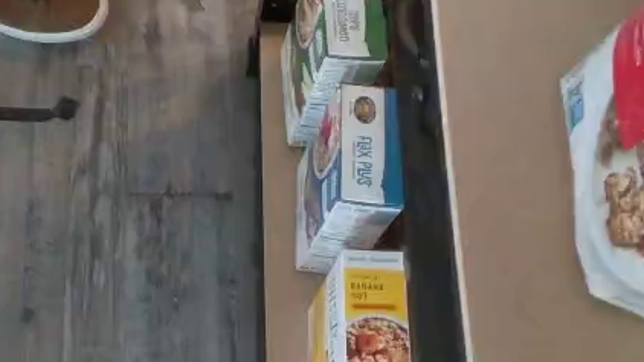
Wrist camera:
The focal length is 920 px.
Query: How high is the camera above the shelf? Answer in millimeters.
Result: 328
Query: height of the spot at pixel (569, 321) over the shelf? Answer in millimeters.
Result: 0
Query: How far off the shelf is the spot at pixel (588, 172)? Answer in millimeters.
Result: 24
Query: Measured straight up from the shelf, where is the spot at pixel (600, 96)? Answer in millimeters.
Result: 35
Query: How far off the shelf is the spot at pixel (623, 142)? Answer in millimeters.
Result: 45
